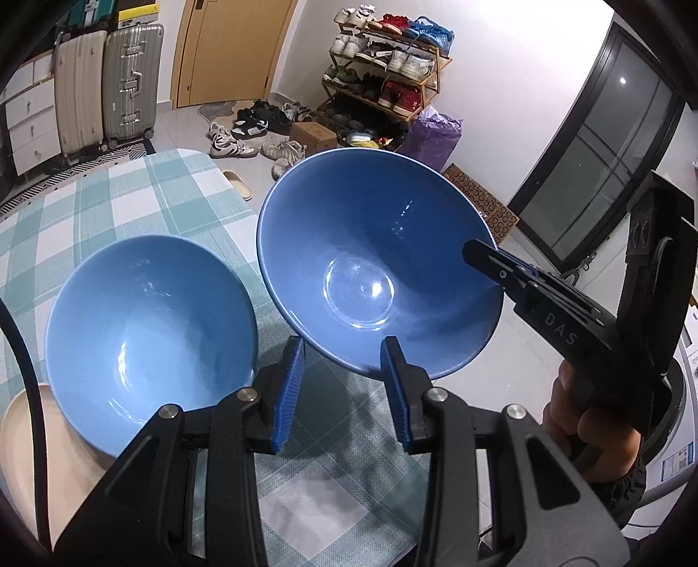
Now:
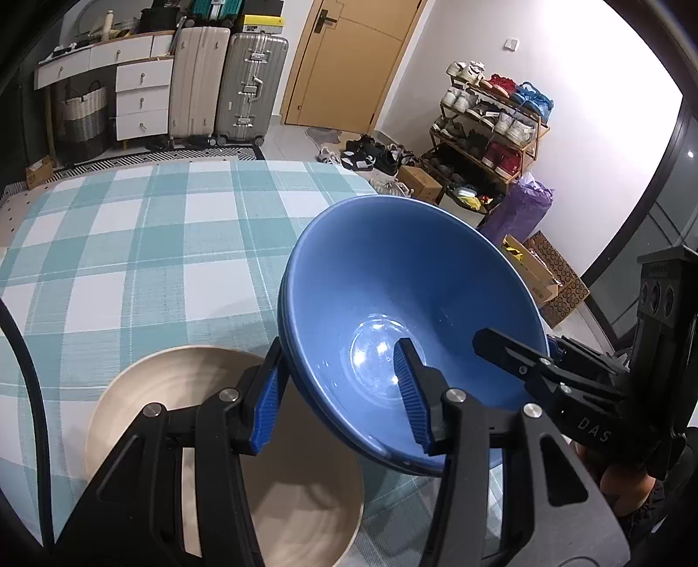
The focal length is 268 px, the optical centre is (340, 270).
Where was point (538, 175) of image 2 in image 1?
[442, 107]
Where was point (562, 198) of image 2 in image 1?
[472, 127]
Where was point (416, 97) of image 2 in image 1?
[309, 51]
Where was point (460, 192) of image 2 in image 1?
[354, 138]
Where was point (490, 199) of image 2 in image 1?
[388, 140]
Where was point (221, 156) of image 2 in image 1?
[113, 160]
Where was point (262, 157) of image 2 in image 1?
[152, 150]
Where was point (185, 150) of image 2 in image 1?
[79, 164]
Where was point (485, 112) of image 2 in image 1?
[376, 53]
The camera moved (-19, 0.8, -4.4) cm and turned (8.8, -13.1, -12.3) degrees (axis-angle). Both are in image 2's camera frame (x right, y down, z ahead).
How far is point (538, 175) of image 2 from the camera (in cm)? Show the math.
Match in image 1: (442, 107)
Lens distortion: too large to triangulate
Depth by eye ≈ 143.9 cm
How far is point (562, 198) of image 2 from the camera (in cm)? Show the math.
Match in image 1: (472, 127)
Lens distortion: too large to triangulate
Depth by eye ≈ 132.1 cm
